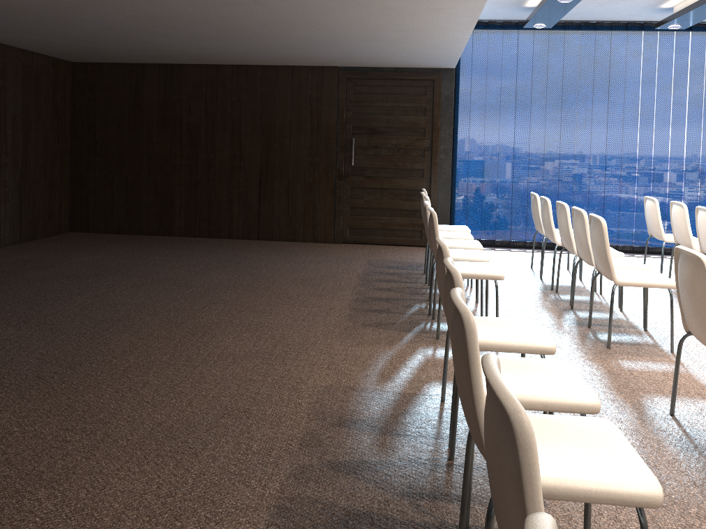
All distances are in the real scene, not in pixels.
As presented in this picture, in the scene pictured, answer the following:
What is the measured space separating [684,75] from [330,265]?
542cm

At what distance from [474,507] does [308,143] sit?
6.53 meters

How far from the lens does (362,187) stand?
843 centimetres

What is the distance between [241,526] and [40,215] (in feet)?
23.5

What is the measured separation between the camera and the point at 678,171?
8162 millimetres

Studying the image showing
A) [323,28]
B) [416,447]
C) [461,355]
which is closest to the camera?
[461,355]

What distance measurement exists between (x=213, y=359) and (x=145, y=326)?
0.90 metres

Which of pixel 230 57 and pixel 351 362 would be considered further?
pixel 230 57

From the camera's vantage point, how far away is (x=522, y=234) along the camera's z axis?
8525 mm

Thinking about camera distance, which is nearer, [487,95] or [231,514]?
[231,514]

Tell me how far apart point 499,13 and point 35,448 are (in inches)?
279

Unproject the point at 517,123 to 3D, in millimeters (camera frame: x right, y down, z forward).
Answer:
(2264, -1928, 8229)

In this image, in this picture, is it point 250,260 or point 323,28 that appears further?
point 250,260

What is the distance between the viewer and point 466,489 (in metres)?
2.18

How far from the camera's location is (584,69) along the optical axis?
8.01 metres

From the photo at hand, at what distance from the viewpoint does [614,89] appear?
26.3ft

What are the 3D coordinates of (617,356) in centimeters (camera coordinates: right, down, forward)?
(175, 60, 418)

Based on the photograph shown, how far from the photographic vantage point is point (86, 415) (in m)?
3.08

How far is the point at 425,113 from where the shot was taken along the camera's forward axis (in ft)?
26.8

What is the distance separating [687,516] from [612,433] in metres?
0.74

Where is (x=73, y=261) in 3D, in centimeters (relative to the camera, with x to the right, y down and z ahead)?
(-308, -4, 680)

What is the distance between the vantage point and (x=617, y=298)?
5810mm

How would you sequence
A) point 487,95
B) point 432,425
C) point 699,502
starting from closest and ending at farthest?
point 699,502 → point 432,425 → point 487,95
